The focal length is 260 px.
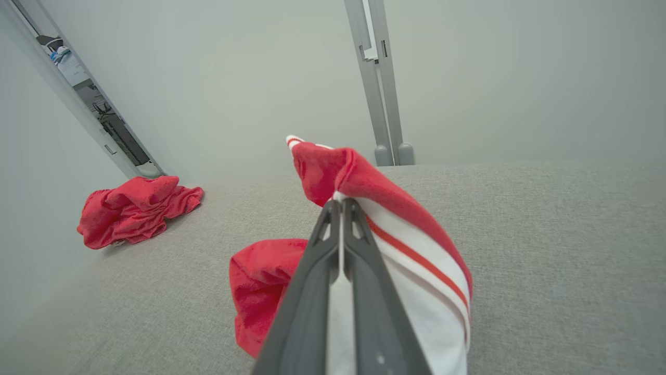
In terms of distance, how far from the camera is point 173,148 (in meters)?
1.05

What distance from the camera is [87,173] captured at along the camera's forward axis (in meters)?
0.76

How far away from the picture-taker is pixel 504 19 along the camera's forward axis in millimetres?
477

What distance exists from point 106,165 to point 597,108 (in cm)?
131.4

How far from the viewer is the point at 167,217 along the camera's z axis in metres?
0.44

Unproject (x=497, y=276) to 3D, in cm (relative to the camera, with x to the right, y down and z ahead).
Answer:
(14.0, 7.5, 21.4)

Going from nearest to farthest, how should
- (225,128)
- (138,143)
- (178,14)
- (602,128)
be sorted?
(602,128) → (178,14) → (225,128) → (138,143)

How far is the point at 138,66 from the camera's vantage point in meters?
0.85

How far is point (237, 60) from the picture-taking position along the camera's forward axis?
71.9cm

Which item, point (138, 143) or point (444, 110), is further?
point (138, 143)

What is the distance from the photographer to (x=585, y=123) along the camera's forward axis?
1.748 feet

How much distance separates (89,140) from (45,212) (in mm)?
234

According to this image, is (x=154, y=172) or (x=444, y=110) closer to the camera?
(x=444, y=110)

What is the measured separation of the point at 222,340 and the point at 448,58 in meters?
0.64

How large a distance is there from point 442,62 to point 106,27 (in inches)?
40.42

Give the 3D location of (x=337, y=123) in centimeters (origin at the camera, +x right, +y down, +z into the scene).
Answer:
(1.6, -18.3, 73.8)

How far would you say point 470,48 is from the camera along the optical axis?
0.53m

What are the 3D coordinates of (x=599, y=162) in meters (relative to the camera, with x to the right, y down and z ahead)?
(0.323, -0.030, 0.297)

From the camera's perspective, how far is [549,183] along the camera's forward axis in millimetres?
287

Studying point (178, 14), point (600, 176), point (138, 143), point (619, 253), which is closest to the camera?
point (619, 253)

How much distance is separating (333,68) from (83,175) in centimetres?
80.6

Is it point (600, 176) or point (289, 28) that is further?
point (289, 28)

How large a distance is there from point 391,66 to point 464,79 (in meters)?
0.17
